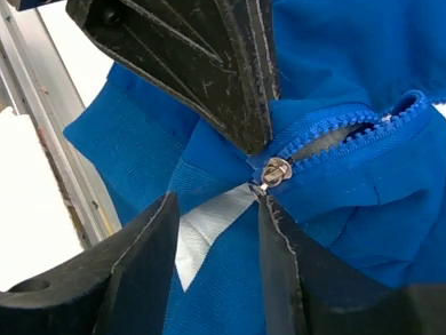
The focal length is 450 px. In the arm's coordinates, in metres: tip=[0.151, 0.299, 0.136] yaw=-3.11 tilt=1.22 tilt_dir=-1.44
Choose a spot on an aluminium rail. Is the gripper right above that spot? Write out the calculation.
Aluminium rail: at (19, 81)
Where the gripper would land: (282, 247)
Error right in the picture ≈ -0.212 m
Error up in the picture ≈ 0.137 m
Picture right, in the arm's axes = (cos(yaw), sin(yaw)) = (cos(-3.11), sin(-3.11)) = (-1.000, -0.032)
Picture up, in the arm's axes = (-sin(yaw), cos(yaw)) = (0.032, -1.000)
Move = error right × picture right + error up × picture up = -0.212 × (-1.000, -0.032) + 0.137 × (0.032, -1.000) = (0.216, -0.130) m
Target = tip + move = (0.151, 0.299) + (0.216, -0.130) = (0.367, 0.169) m
Distance to move = √(0.216² + (-0.130)²) = 0.252 m
Lined up (within 0.02 m)? 0.252 ≥ 0.02, so no
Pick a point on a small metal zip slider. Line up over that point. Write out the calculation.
Small metal zip slider: at (271, 173)
Where the gripper would land: (282, 247)
Error right in the picture ≈ 0.014 m (measured in the arm's xy plane; from this camera angle, the point appears left of the landing spot)
Error up in the picture ≈ 0.016 m
Picture right, in the arm's axes = (cos(yaw), sin(yaw)) = (cos(-3.11), sin(-3.11)) = (-1.000, -0.032)
Picture up, in the arm's axes = (-sin(yaw), cos(yaw)) = (0.032, -1.000)
Move = error right × picture right + error up × picture up = 0.014 × (-1.000, -0.032) + 0.016 × (0.032, -1.000) = (-0.013, -0.016) m
Target = tip + move = (0.151, 0.299) + (-0.013, -0.016) = (0.138, 0.283) m
Distance to move = √((-0.013)² + (-0.016)²) = 0.021 m
Lined up already (within 0.02 m)? 0.021 ≥ 0.02, so no
